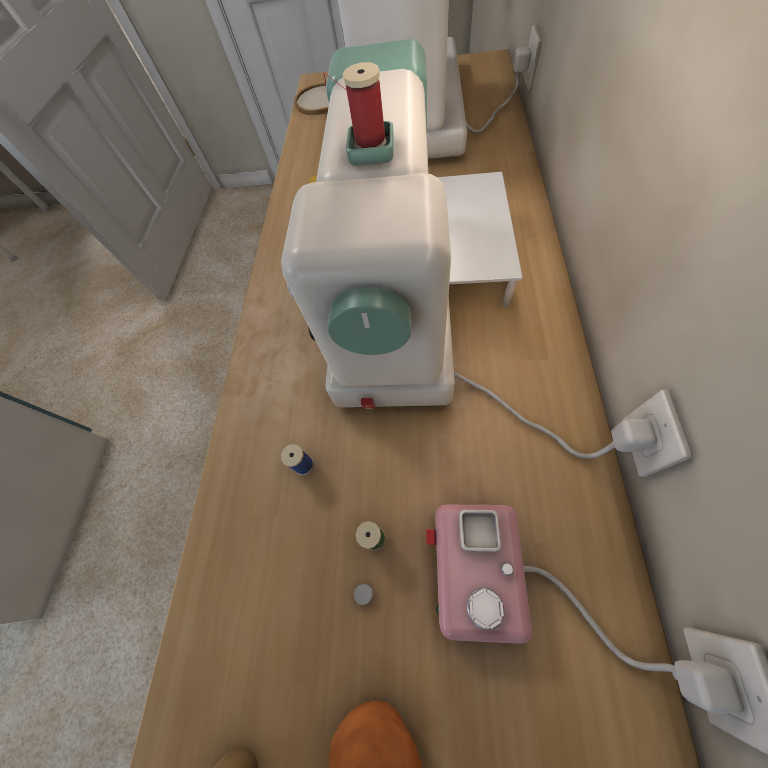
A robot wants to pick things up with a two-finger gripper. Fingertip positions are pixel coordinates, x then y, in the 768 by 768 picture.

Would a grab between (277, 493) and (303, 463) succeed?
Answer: No

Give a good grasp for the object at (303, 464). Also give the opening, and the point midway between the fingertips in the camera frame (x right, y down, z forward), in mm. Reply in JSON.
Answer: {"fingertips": [[286, 476], [311, 447]], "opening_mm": 48, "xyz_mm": [-111, 102, 476]}

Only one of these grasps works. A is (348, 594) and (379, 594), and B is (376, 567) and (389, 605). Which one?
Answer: A

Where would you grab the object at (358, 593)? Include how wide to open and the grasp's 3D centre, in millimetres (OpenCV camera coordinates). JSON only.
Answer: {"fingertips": [[358, 575], [369, 613]], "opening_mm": 42, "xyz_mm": [-23, 243, 419]}

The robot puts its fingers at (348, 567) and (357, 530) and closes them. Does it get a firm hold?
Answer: No

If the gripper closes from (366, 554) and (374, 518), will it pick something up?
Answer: Yes

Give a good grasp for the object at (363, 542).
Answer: [[362, 557], [380, 516]]

